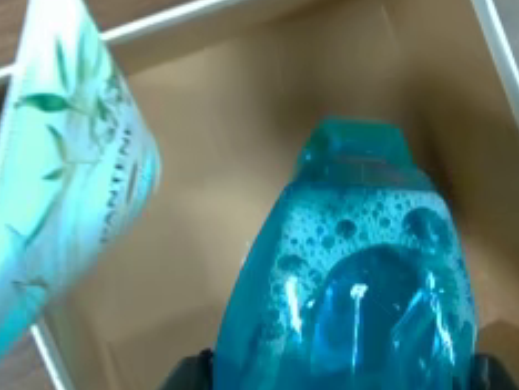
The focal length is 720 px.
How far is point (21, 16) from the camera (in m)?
0.319
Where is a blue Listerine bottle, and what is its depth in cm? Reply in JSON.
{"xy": [342, 355], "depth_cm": 8.5}
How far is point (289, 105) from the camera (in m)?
0.345
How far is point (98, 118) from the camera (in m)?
0.164
